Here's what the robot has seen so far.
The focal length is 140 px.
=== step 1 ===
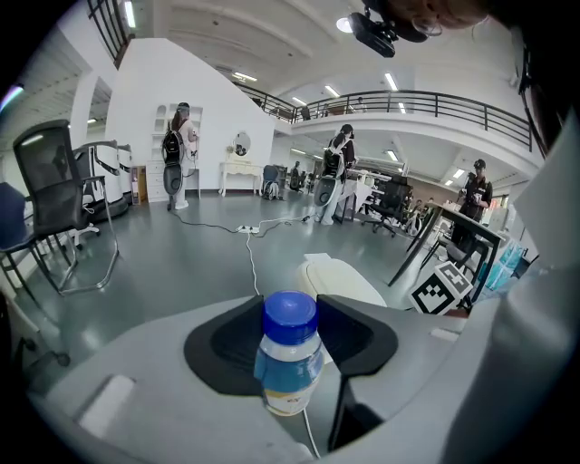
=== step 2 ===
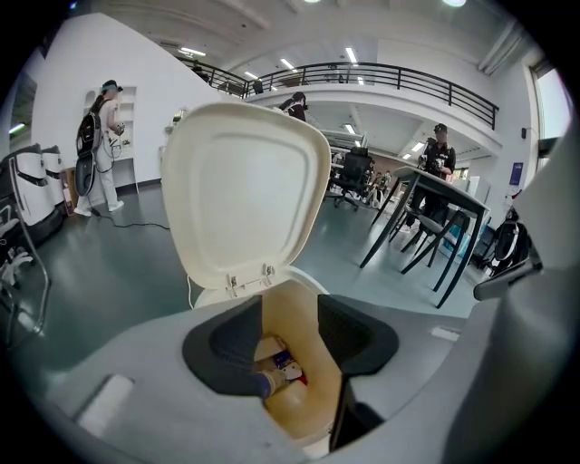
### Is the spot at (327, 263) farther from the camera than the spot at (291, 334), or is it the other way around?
the spot at (327, 263)

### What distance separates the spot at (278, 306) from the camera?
0.30 m

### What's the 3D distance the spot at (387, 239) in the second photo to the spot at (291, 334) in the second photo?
1.66 m

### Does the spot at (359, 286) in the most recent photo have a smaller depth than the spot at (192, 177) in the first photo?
yes

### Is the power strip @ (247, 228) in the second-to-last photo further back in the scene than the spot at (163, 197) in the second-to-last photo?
no

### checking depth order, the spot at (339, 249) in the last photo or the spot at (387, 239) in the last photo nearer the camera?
the spot at (339, 249) in the last photo

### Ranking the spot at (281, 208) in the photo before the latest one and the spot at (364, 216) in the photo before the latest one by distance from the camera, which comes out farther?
the spot at (364, 216) in the photo before the latest one

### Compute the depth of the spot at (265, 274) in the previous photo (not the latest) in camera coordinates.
0.93 m

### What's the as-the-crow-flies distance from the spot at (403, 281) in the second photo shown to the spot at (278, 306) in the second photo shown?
1.09 m

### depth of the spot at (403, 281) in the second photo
0.84 m

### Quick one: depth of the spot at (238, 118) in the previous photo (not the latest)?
2.64 m

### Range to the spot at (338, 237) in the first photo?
1.75 m

